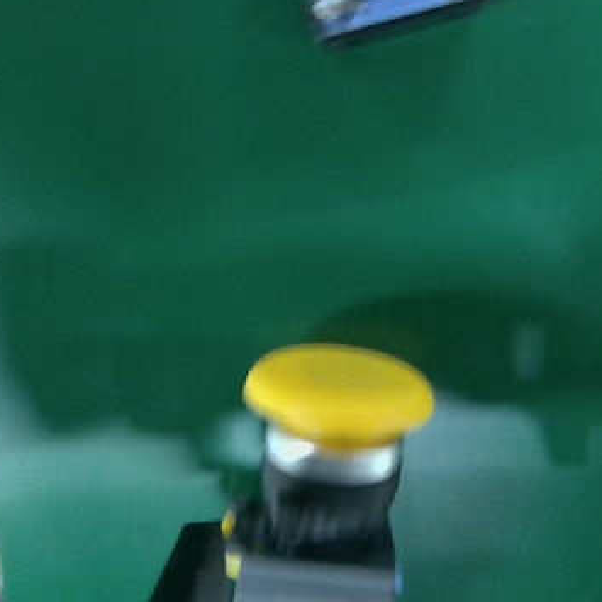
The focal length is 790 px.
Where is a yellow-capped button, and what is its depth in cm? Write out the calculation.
Position in the image: (341, 397)
Opposite edges: (245, 396), (431, 396)
Apparent size = 431 − 245 = 186 px
True size ≈ 4.4 cm
Depth = focal length × true size ÷ apparent size = 790 × 4.4 ÷ 186 = 18.7 cm
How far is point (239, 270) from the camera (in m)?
0.191
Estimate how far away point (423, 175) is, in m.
0.186
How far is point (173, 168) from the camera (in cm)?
18.6
